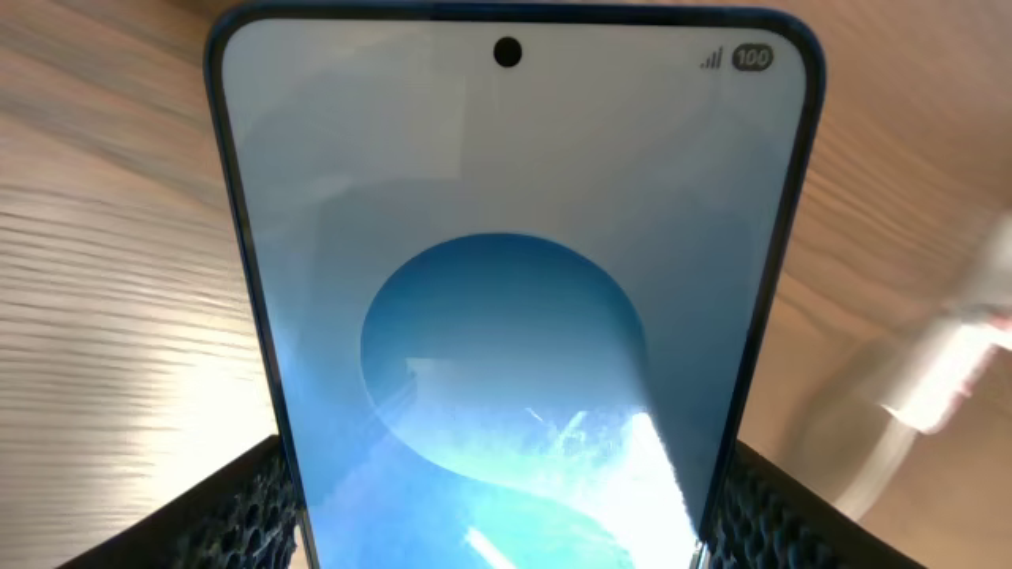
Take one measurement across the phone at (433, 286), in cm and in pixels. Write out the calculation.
Real size ~ 7.6 cm
Edges: (249, 286), (774, 286)
Size in the image = 774 - 249 = 525 px
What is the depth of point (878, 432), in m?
0.529
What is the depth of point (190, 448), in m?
0.174
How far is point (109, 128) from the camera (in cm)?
12.8
